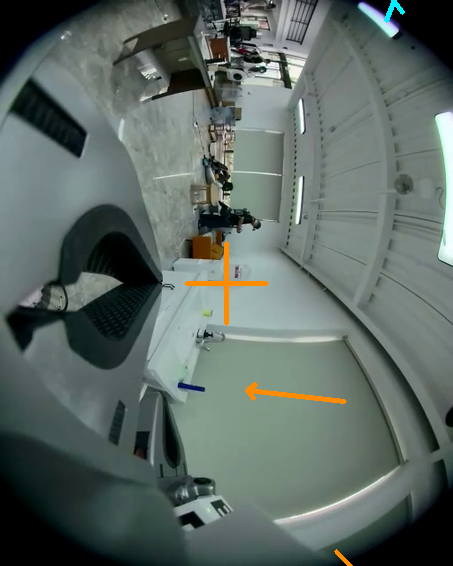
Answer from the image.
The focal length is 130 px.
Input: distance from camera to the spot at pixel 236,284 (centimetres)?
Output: Approximately 229.0 cm.
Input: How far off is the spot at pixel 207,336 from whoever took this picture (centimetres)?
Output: Approximately 115.7 cm.
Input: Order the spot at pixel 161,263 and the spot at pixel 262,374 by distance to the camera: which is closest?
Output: The spot at pixel 262,374.
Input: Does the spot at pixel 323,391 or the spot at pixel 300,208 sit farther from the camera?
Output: The spot at pixel 300,208.
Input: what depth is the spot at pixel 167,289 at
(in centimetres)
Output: Approximately 104.3 cm.
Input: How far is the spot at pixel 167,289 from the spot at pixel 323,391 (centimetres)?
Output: Approximately 162.4 cm.
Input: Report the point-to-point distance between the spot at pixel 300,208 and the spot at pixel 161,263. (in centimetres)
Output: Approximately 331.3 cm.
